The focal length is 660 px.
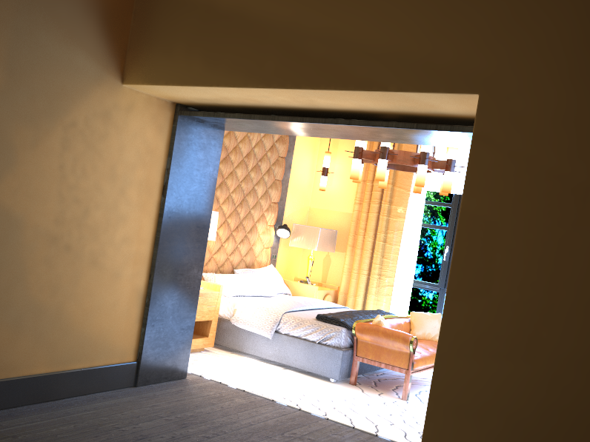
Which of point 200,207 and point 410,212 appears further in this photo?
point 410,212

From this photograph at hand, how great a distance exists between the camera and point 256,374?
5962 millimetres

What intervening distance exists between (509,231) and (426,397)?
3.44 meters

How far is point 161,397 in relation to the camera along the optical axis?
4.83 metres

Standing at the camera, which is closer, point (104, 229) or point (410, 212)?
point (104, 229)

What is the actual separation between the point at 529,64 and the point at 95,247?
2992mm

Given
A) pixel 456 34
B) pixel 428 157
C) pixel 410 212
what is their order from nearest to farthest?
1. pixel 456 34
2. pixel 428 157
3. pixel 410 212

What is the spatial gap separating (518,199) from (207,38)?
219 centimetres

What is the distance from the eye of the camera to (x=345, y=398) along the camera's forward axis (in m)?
5.63

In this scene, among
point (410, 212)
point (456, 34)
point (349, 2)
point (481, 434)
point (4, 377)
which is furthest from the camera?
point (410, 212)

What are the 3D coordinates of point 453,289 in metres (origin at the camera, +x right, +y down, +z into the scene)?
(0.78, 0.34, 3.22)

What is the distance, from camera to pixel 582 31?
303 centimetres

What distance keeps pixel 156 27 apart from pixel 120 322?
2114 millimetres

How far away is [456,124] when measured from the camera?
4.10 m

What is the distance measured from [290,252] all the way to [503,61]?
6.03m

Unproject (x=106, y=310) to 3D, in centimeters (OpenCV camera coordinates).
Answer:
(-136, 65, 468)

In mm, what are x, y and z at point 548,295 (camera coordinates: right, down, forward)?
(1151, 340, 2998)

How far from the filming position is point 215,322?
6.63 metres

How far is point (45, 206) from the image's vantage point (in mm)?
4141

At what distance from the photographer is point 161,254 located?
16.5ft

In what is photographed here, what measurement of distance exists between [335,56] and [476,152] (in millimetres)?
988

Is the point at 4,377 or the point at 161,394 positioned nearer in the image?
the point at 4,377

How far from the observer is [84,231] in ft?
14.5
